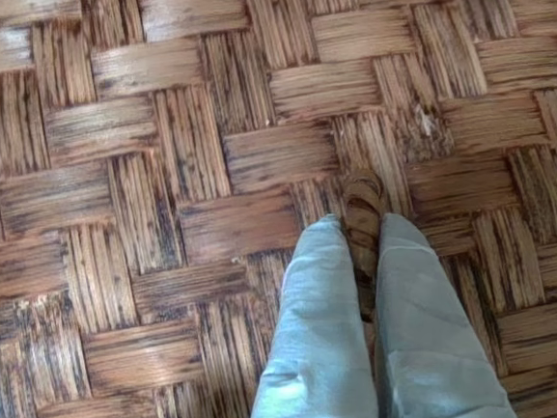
Need depth of the point at (149, 376) from the camera. Measure in m.
=> around 0.136 m
So how far away from us is the point at (317, 104) in this picture (m)?
=> around 0.149 m
distance from camera to the point at (125, 191) (m)?
=> around 0.144 m
So how far away from us is the point at (209, 206) in this picture (m)?
=> around 0.143 m
Compute the norm of the vector from the point at (125, 191) to the point at (177, 69). Measure in m.
=> around 0.032 m
How far away does the point at (61, 410) sit from the point where this was shot (m)?
=> around 0.136 m
I want to know how far the point at (177, 69) is from the camera. Measure in m.
=> around 0.150 m
